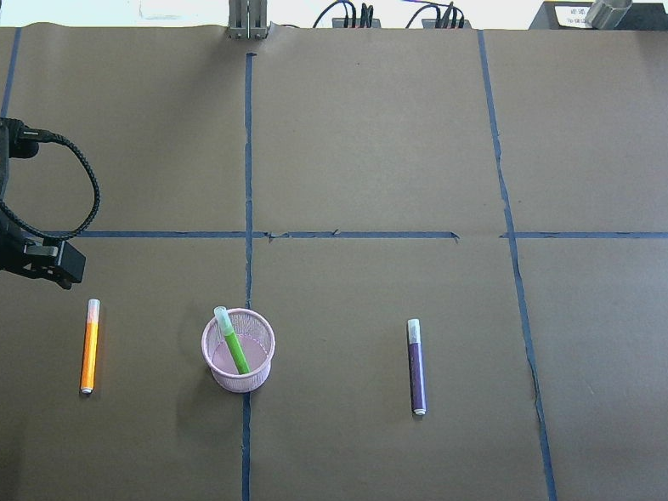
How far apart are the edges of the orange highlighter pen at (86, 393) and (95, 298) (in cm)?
13.7
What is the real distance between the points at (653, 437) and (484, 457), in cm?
23.1
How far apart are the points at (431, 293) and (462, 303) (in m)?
0.05
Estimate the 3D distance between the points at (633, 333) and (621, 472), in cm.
20.2
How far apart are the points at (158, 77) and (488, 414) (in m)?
0.74
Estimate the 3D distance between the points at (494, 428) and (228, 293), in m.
0.41
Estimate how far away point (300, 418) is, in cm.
79.9
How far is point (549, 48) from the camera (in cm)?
102.6
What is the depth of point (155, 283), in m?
0.87
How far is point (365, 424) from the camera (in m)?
0.80
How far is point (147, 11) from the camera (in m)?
1.18
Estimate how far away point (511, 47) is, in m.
1.03
